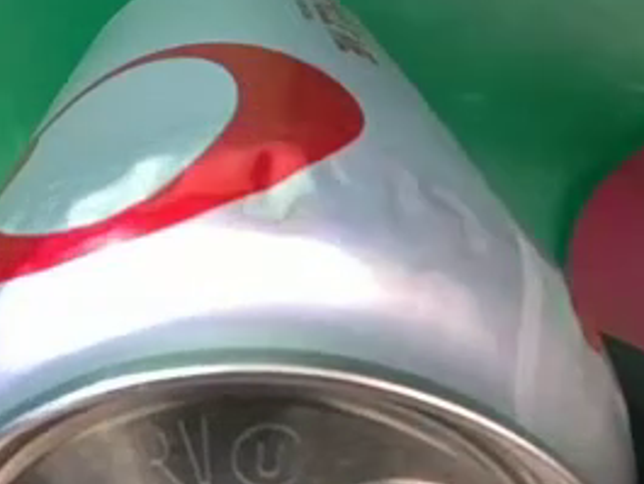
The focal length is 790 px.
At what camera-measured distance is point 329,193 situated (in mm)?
63

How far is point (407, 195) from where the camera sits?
0.066 metres

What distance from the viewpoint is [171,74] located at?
8.0cm

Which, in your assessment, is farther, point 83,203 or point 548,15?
point 548,15

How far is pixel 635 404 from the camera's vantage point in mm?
80

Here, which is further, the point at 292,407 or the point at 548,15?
the point at 548,15

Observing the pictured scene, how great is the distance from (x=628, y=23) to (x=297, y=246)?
146mm

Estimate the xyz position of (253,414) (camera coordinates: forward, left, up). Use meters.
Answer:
(0.057, 0.005, -0.012)

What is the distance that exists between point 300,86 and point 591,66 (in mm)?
123

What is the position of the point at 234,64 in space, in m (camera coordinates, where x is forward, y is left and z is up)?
(0.081, 0.009, 0.018)

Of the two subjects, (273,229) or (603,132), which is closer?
(273,229)

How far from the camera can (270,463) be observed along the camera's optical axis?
0.059m

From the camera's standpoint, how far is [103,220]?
0.194 ft

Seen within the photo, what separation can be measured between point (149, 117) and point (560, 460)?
0.043 meters

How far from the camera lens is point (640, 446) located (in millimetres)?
79

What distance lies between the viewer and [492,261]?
6.6 centimetres

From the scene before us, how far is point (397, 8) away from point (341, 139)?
0.365ft

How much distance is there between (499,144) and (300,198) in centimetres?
13.3

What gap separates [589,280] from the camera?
0.596 ft

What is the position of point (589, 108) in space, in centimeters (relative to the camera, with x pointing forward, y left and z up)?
(18.6, -5.7, 3.0)
